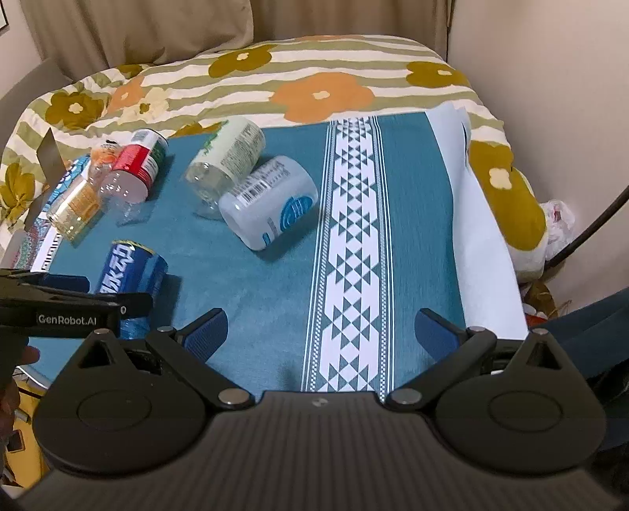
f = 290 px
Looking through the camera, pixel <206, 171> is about 264mm away.
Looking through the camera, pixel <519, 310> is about 161mm away.
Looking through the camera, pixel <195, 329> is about 101mm away.
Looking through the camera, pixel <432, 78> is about 745mm away.
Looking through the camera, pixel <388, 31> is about 1091mm away.
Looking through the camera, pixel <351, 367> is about 206mm away.
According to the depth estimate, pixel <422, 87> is 718mm from the camera.
